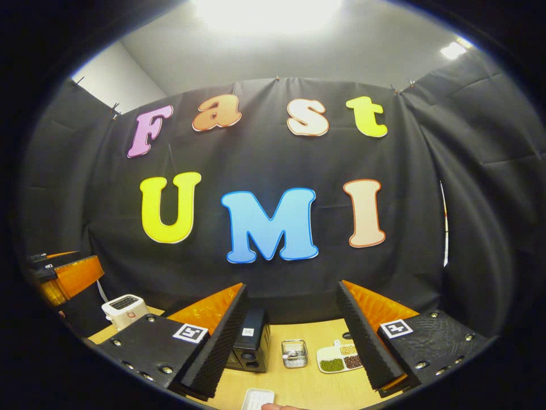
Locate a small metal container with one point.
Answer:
[294,353]

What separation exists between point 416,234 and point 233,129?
36.50 inches

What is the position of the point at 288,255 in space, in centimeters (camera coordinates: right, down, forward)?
(5.4, 20.5, 62.9)

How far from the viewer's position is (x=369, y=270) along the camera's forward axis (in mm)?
604

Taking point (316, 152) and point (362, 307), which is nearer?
point (362, 307)

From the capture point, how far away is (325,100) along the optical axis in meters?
0.724

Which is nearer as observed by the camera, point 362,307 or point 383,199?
point 362,307

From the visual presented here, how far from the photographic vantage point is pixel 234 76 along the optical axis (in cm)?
132.9

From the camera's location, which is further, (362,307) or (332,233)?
(332,233)

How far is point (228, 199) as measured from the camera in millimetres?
660

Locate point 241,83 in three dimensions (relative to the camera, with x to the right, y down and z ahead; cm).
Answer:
(-18.3, -72.3, 75.4)

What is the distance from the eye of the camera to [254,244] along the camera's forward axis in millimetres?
643

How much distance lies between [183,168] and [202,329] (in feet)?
2.414

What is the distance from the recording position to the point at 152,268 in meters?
0.625

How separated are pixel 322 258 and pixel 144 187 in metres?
0.812

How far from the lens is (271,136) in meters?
0.692

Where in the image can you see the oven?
(249, 347)

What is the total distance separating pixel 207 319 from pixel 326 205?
0.616m

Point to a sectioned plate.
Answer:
(340, 359)

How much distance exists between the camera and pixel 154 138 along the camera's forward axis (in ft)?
2.261
